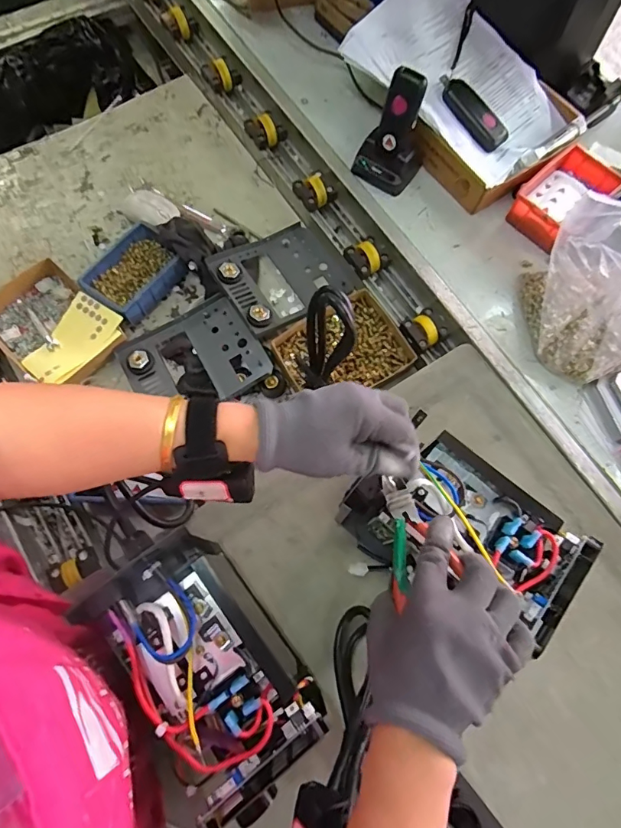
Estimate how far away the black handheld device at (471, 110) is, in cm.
68.8
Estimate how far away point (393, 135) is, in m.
0.607
